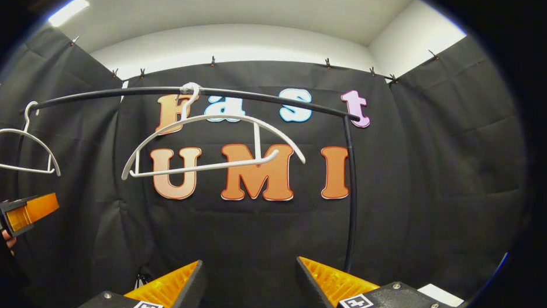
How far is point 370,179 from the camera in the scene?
0.983 m

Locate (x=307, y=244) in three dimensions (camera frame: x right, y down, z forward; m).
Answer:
(0.198, 0.532, 0.879)

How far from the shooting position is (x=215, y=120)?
1.061 meters

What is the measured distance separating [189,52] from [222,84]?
1.833 ft

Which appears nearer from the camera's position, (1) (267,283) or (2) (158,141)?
(1) (267,283)

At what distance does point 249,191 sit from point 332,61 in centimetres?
132.8

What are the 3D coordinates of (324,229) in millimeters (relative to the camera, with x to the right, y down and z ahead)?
(291, 447, 906)

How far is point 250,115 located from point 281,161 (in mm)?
349

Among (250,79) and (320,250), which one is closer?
(320,250)

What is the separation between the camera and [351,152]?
0.469 m

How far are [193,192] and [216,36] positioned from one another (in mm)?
1447

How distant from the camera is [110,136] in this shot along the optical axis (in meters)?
0.882

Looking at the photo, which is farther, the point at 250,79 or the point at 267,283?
the point at 250,79

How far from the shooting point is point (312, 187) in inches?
38.20

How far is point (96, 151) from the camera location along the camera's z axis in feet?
2.486

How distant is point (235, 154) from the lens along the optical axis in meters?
1.026

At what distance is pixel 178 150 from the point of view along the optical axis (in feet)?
3.315
